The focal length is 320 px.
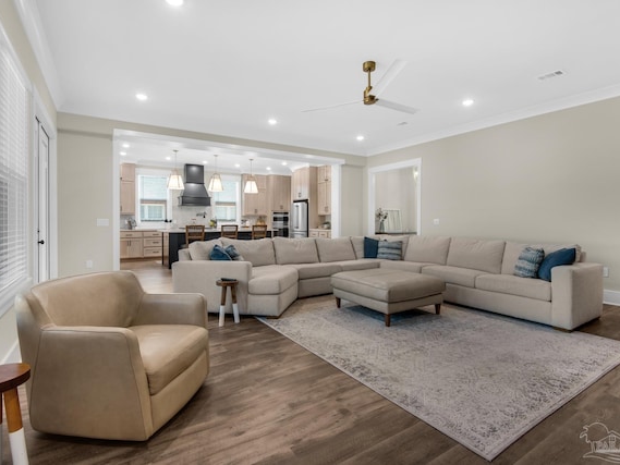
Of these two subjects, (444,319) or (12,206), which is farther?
(444,319)

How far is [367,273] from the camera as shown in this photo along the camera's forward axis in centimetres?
410

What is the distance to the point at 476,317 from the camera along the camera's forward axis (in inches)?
152

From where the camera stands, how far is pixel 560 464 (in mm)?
1556

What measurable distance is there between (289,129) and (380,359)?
14.7 feet

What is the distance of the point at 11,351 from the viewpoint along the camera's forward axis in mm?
2365

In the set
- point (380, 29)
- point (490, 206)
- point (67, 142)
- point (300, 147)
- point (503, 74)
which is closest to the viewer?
point (380, 29)

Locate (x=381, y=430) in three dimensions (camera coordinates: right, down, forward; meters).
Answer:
(0.39, 1.09, 1.78)

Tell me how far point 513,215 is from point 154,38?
532 cm

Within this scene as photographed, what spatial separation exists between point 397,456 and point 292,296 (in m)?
2.87

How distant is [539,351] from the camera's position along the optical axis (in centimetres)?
289

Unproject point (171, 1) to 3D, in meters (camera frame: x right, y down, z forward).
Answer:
(-1.05, -1.75, 2.43)

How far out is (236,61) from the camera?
134 inches

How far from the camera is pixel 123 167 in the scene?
8.72 m

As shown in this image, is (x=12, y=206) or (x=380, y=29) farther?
(x=380, y=29)

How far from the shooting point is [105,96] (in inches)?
168

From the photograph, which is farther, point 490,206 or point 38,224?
point 490,206

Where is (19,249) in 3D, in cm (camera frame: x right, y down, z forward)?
(-230, 14, 250)

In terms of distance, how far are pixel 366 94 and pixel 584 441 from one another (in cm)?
319

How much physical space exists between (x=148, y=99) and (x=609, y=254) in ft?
21.0

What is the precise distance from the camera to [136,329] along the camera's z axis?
7.09ft

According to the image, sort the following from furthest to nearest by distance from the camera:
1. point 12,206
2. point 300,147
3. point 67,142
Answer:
1. point 300,147
2. point 67,142
3. point 12,206

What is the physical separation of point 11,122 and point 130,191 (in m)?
7.15
